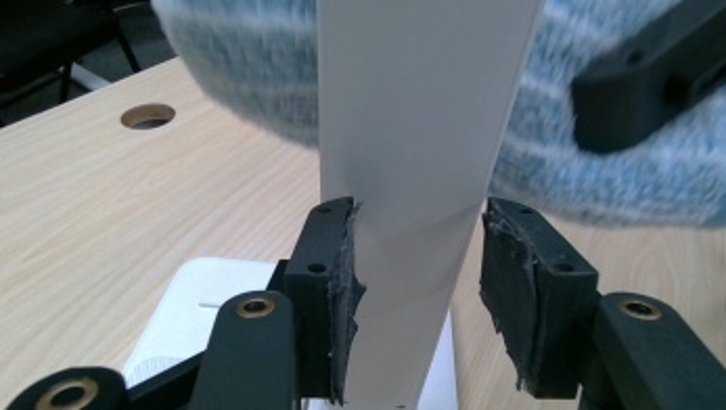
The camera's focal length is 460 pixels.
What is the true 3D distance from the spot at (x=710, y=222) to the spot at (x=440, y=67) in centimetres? 7.9
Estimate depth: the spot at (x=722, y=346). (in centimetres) 27.0
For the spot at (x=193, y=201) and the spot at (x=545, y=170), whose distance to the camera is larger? spot at (x=193, y=201)
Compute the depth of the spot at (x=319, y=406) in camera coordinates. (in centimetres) 22.3
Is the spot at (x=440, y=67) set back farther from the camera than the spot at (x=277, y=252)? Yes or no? No.
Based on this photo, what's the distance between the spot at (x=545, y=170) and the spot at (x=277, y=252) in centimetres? 24.4
